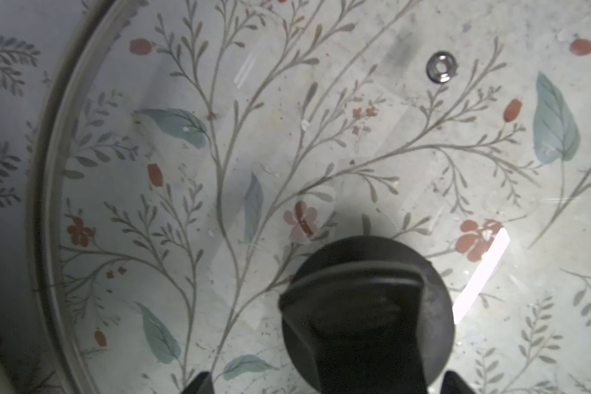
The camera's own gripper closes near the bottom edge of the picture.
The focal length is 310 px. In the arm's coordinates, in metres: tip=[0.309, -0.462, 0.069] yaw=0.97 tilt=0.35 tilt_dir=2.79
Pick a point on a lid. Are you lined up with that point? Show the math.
Lid: at (498, 103)
Where the gripper would land: (326, 386)
Error right in the image ≈ 0.065 m
Error up in the image ≈ 0.084 m
Image right, in the arm's axes = (cos(yaw), sin(yaw)) = (cos(0.97), sin(0.97)) = (0.565, 0.825)
Image up, in the arm's axes = (-sin(yaw), cos(yaw)) = (-0.825, 0.565)
Move = error right · image right + error up · image up = 0.065 · (0.565, 0.825) + 0.084 · (-0.825, 0.565) = (-0.033, 0.101) m
New position = tip + move = (0.309, -0.462) + (-0.033, 0.101) = (0.276, -0.361) m
Length of the move = √((-0.033)² + 0.101²) = 0.106 m
Lined up (within 0.02 m)? 0.106 ≥ 0.02, so no
